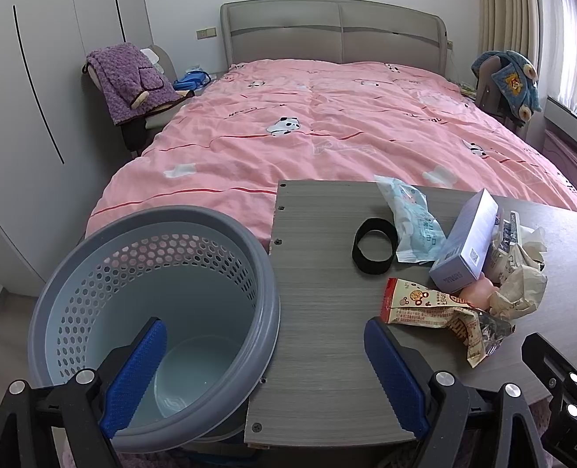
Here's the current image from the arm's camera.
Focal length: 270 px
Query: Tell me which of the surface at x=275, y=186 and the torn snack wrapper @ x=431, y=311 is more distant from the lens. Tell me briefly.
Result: The surface at x=275, y=186 lies farther out.
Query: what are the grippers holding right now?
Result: nothing, they're empty
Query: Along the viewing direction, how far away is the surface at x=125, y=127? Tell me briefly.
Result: I'd estimate 115.5 centimetres.
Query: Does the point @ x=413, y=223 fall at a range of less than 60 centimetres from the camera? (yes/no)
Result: yes
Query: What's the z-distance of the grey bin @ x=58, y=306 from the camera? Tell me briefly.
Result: Roughly 21.4 centimetres from the viewpoint.
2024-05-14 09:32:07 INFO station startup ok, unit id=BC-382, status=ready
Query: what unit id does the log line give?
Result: BC-382
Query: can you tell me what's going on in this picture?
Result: two robot grippers with blue pads are over a grey table with a big round grey bin, some wrappers, a box and a black ring on it, and there's a bed with a pink cover behind.
